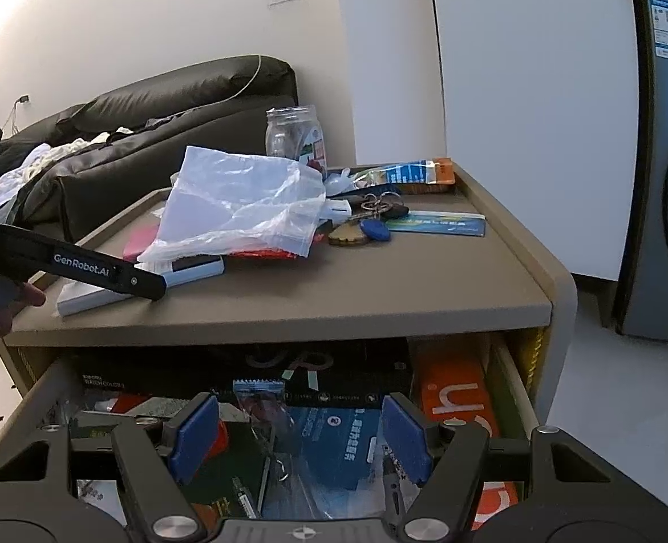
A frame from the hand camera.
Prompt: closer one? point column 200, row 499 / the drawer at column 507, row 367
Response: point column 200, row 499

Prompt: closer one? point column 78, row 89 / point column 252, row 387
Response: point column 252, row 387

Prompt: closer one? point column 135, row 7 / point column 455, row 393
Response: point column 455, row 393

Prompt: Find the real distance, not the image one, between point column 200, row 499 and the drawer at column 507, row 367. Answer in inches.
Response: roughly 8.7 inches

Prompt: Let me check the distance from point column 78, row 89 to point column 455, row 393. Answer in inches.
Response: roughly 114.1 inches

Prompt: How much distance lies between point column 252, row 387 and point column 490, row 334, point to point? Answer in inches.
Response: roughly 7.2 inches

